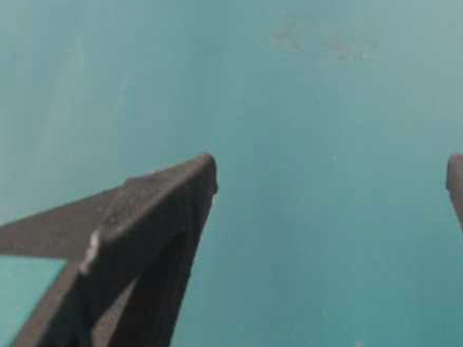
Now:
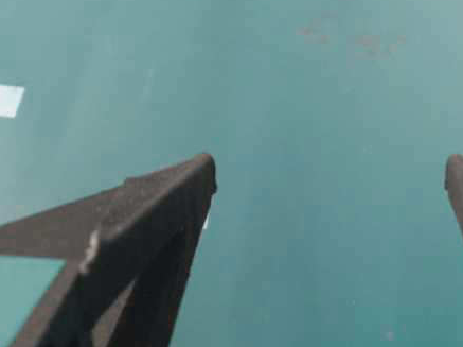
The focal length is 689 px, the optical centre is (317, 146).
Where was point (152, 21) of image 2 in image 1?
[124, 27]
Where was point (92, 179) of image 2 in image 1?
[67, 191]
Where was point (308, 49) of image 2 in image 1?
[281, 54]
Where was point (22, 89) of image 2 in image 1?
out of view
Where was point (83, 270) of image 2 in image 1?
on the gripper
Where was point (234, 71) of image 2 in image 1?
[207, 78]
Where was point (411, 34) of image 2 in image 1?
[383, 37]
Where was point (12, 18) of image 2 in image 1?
out of view
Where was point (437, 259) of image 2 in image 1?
[405, 265]
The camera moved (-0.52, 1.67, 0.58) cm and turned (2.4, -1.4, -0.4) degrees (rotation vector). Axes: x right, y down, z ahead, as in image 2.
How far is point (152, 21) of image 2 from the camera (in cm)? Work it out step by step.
Same point in image 1: (124, 27)
Lens distortion: small
Corrected for the turn = (124, 27) rotated by (-2.4, 1.4, 0.4) degrees = (144, 56)
Parallax in y = 56 − 21 = 35 px
Pixels from centre = 56 − 146 = -90 px
Depth = (focal length × move down − pixels from centre × move ahead) / parallax = (689 × 1.67 − (-90) × 0.58) / 35 = (1150.63 − (-52.2)) / 35 = 1202.83 / 35 = 34.4 cm
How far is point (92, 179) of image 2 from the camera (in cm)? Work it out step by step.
Same point in image 1: (67, 191)
Lens distortion: small
Corrected for the turn = (67, 191) rotated by (-2.4, 1.4, 0.4) degrees = (85, 218)
Parallax in y = 218 − 179 = 39 px
Pixels from centre = 218 − 146 = 72 px
Depth = (focal length × move down − pixels from centre × move ahead) / parallax = (689 × 1.67 − 72 × 0.58) / 39 = (1150.63 − 41.76) / 39 = 1108.87 / 39 = 28.4 cm
